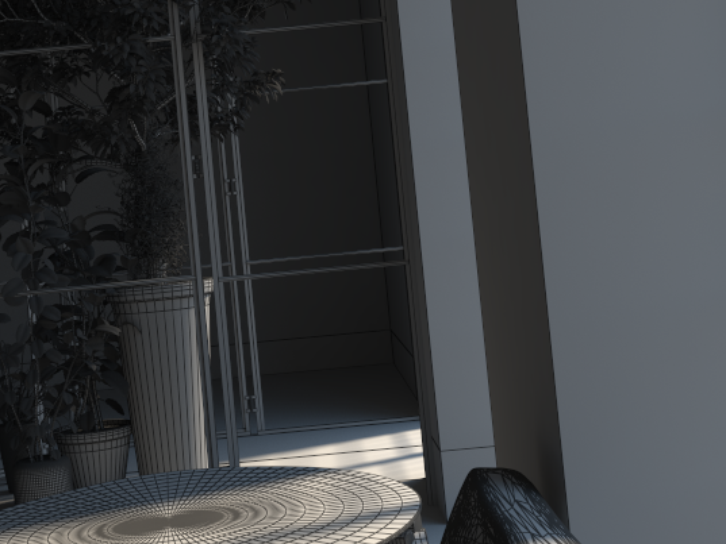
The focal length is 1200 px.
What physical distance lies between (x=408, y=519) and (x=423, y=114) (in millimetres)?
1980

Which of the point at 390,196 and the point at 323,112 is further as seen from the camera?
the point at 323,112

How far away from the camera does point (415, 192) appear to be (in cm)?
516

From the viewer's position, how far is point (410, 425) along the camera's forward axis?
780cm

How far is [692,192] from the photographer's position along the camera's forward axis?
8.09ft

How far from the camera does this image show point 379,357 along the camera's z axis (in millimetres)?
11432

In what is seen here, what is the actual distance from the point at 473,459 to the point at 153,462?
1929mm

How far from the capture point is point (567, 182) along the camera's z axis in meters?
2.45

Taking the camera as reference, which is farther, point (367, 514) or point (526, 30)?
point (367, 514)

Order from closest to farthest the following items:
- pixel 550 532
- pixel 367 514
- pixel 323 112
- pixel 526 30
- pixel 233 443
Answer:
pixel 550 532 < pixel 526 30 < pixel 367 514 < pixel 233 443 < pixel 323 112

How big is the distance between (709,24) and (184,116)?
3391mm

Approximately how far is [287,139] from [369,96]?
0.89 m

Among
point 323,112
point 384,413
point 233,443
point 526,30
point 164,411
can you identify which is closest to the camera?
point 526,30

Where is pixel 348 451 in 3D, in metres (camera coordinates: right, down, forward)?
(-0.09, 1.04, 7.10)

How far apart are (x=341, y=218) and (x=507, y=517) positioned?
30.1ft

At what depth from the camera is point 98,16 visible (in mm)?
6539

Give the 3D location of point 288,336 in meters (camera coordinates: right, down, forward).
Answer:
(-0.71, 0.61, 11.39)

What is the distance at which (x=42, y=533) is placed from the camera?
4.03m

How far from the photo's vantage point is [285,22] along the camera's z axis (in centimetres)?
1129

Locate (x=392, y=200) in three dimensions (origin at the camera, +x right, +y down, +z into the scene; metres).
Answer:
(0.23, -0.57, 9.45)

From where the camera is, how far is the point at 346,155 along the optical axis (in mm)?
11359

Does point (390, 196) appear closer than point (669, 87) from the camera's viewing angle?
No

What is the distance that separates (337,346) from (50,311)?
5.88 meters
